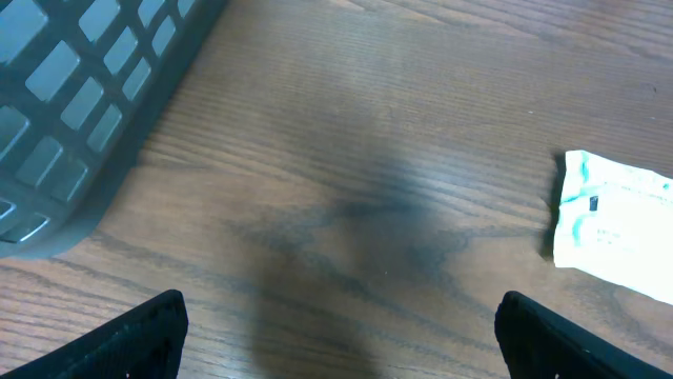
hand lateral shift for the pale green packet @ (615, 217): 18 cm to the right
remaining stroke from the jaw tips to the pale green packet @ (615, 217): 12 cm
